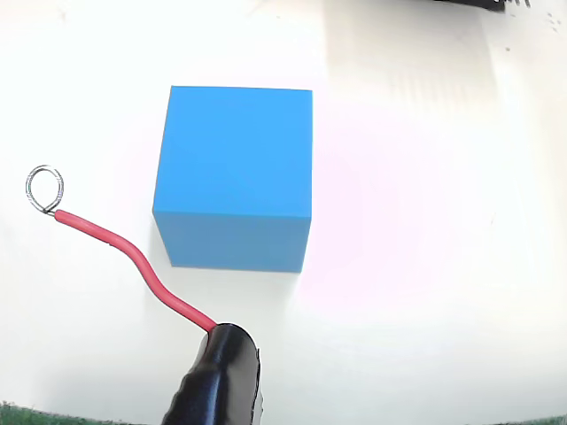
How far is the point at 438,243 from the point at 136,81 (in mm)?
165

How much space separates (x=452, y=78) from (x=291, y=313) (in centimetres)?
15.3

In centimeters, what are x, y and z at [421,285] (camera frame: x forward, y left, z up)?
(25.5, -5.1, -3.0)

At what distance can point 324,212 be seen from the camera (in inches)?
10.48

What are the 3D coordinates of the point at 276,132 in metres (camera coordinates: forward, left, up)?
(0.215, 0.008, 0.029)

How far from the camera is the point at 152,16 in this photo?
30.9 centimetres

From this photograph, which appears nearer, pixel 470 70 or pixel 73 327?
pixel 73 327

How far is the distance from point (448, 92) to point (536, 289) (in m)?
0.112

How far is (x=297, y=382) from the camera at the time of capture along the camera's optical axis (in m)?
0.232

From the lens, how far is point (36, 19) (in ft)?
1.000

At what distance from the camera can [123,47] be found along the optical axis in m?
0.298

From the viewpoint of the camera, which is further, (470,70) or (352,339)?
(470,70)

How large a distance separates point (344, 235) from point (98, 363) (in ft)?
0.386

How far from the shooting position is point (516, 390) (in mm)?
236

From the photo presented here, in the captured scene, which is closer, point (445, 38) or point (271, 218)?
point (271, 218)

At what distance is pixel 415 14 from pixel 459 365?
197mm

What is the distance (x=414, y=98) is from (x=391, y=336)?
12.3cm

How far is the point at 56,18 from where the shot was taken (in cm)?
30.6

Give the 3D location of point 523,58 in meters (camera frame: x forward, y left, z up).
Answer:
(0.321, -0.129, 0.091)

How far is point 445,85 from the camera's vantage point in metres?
0.305

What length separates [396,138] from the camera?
0.941 ft
